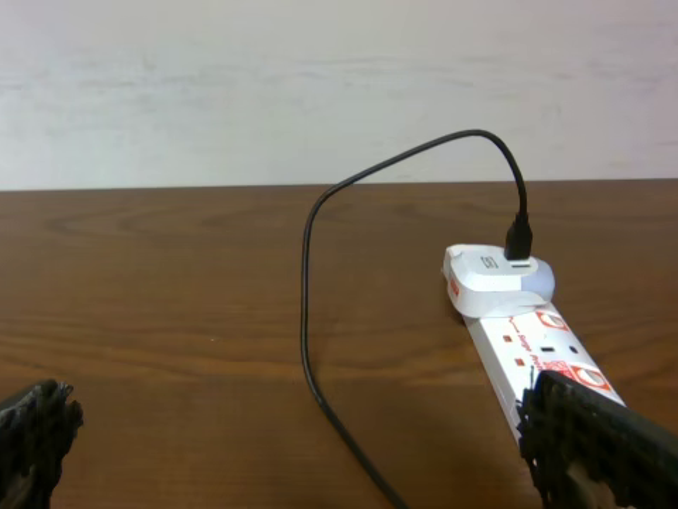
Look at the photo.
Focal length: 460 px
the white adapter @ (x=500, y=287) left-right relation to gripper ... right
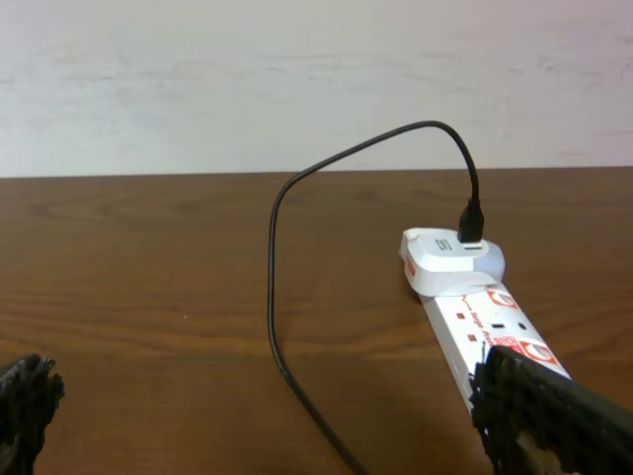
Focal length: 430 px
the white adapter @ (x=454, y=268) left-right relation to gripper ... right
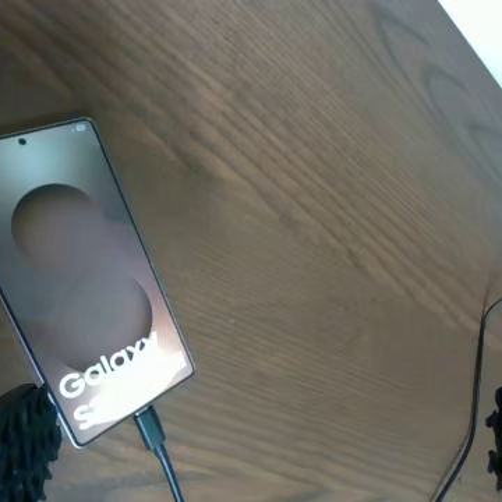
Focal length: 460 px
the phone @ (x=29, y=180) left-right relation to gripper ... left
